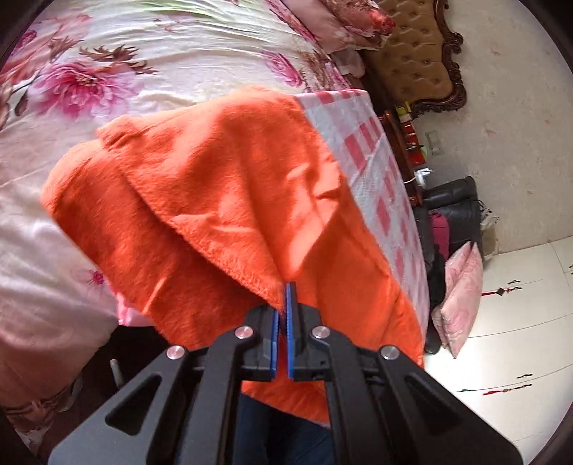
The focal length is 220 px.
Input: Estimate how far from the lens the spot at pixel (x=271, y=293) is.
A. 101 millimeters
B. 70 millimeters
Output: A. 101 millimeters
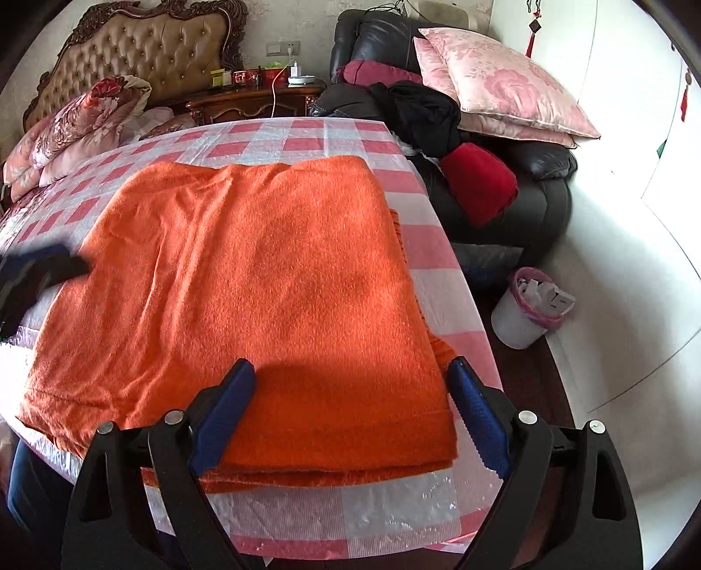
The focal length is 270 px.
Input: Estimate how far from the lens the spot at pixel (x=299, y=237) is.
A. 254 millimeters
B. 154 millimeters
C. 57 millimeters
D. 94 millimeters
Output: B. 154 millimeters
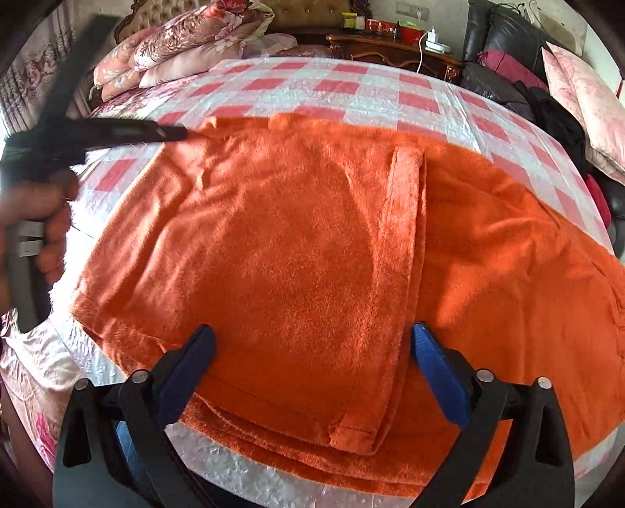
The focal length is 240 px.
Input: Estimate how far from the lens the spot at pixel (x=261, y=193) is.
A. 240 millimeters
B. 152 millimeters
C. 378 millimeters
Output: B. 152 millimeters
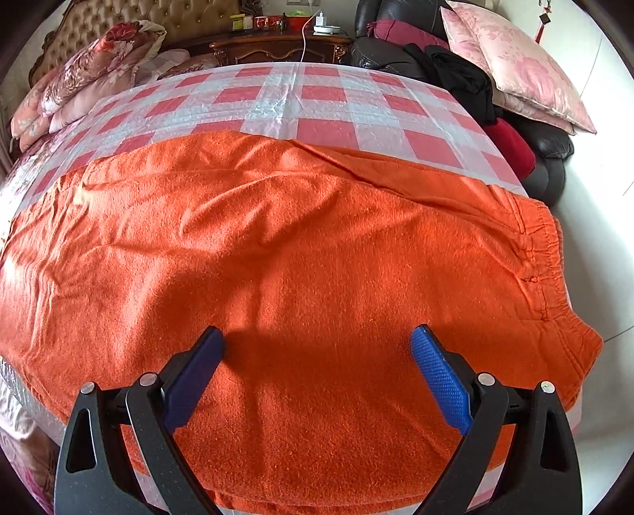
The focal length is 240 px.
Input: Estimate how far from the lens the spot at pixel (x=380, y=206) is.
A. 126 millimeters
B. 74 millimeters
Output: A. 126 millimeters
